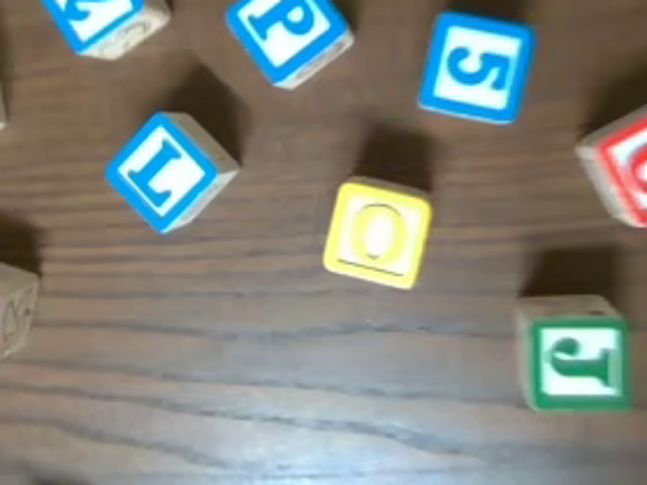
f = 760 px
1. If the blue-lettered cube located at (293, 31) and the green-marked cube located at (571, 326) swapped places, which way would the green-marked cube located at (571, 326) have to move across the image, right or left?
Left.
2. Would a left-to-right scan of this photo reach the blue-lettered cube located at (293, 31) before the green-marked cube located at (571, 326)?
Yes.
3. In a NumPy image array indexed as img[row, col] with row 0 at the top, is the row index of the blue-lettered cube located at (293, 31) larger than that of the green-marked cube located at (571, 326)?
No.
